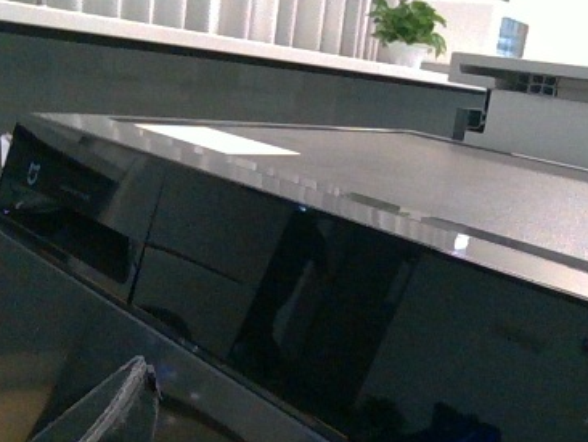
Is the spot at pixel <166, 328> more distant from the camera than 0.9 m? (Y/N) N
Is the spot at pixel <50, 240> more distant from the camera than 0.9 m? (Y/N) N
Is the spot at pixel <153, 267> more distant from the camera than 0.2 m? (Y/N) Y
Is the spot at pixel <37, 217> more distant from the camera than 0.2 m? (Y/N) Y
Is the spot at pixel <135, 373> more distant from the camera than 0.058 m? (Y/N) Y
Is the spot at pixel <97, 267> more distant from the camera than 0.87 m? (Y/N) N
